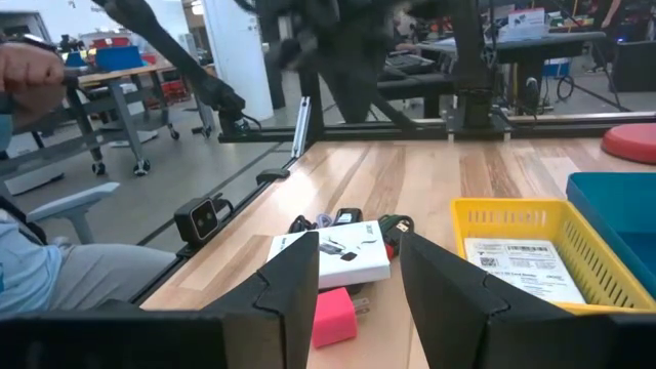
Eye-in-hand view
<question>If the gripper moves 7.7 cm in the direction it points, is it still short of the pink plug, or not?
[a] Yes
[b] No</question>
<answer>a</answer>
<question>Find: distance between gripper tips and the box at pixel column 354, row 261.
[a] 19.8 cm
[b] 9.2 cm</question>
<answer>a</answer>
<question>For alignment with the pink plug, how should the TCP move across and up or down in its own frame?
[a] 0.6 cm to the left, 13.9 cm up
[b] 0.6 cm to the left, 13.9 cm down</question>
<answer>b</answer>
